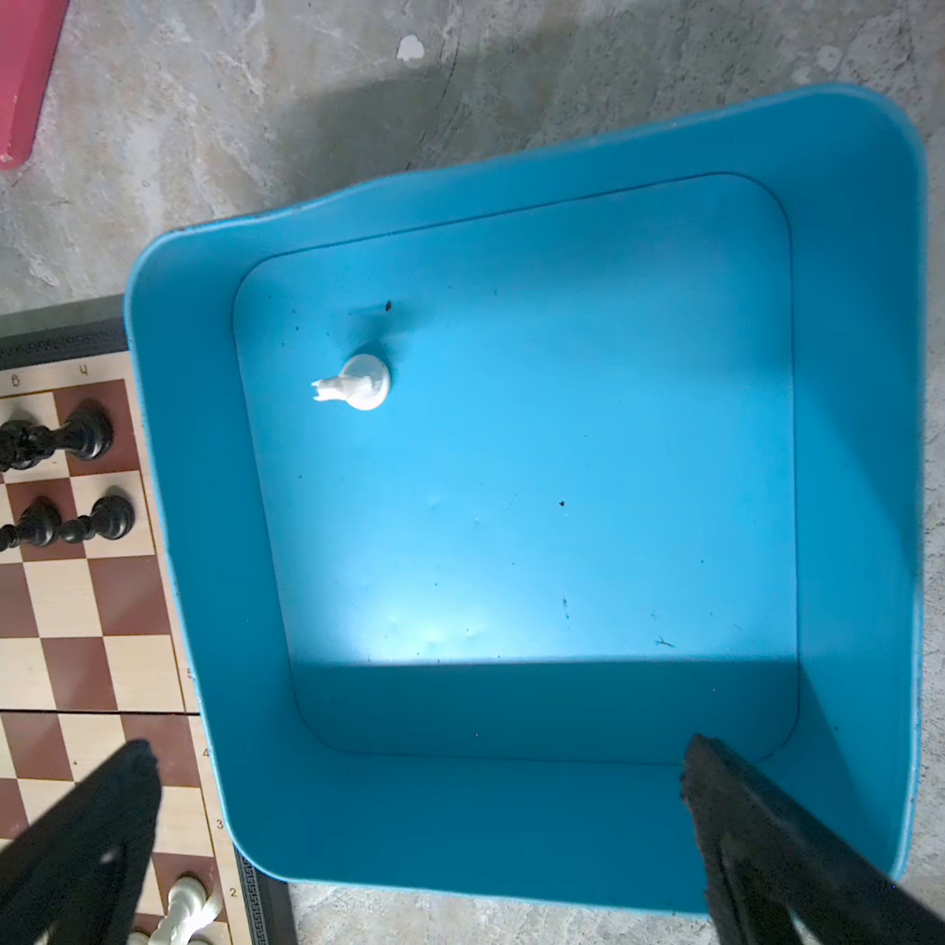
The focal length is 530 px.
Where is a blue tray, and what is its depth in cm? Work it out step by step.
Location: (852, 411)
Edge pixels: (181, 606), (920, 471)
Span in pixels = √((920 - 181)² + (606 - 471)²) = 751 px
Real span ≈ 18.6 cm
Depth = focal length × real span / span in pixels = 530 × 18.6 / 751 = 13.1 cm
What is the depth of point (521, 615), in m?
0.194
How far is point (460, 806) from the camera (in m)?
0.185
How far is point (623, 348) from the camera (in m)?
0.172
